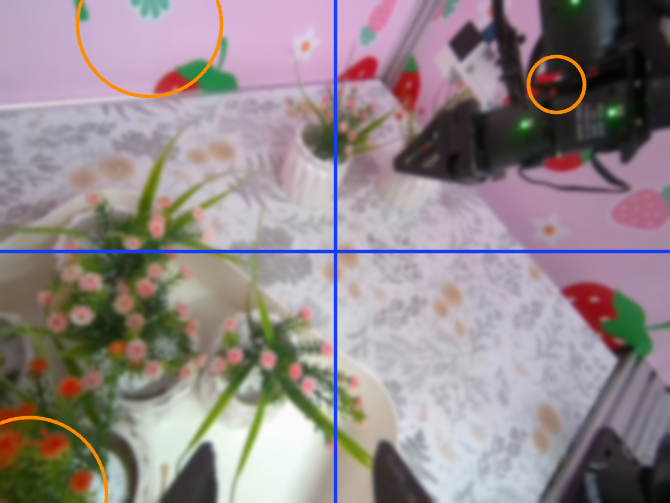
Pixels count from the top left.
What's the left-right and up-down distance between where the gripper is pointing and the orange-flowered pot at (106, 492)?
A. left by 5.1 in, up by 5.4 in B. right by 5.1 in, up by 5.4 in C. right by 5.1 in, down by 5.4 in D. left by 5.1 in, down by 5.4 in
D. left by 5.1 in, down by 5.4 in
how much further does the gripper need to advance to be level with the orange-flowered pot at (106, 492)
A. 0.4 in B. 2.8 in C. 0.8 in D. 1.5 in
B. 2.8 in
